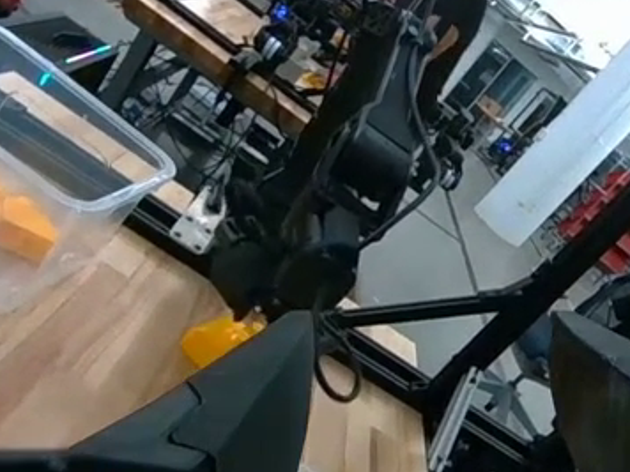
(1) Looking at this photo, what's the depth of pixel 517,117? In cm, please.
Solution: 522.1 cm
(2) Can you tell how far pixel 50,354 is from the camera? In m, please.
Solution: 0.542 m
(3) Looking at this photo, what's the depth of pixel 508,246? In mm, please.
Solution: 5314 mm
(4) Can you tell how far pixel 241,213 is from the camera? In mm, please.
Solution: 728 mm
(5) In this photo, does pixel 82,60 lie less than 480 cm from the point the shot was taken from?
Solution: yes
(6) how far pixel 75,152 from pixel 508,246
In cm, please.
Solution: 510.9 cm
